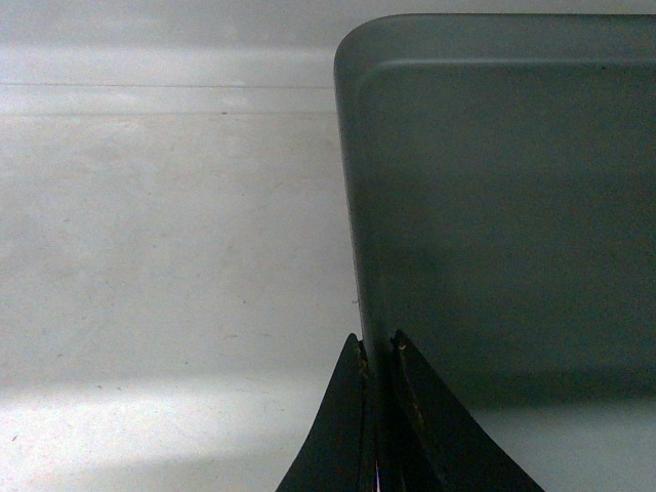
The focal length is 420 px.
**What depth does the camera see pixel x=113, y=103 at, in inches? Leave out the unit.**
12.0

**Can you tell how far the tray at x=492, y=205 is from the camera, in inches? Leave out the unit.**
5.2

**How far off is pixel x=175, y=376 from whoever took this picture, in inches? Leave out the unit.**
7.4

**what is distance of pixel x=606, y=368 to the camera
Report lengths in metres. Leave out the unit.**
0.105

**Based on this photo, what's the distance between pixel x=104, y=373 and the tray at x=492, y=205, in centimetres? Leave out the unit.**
18.0

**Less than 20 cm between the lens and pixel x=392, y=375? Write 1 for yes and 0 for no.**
1

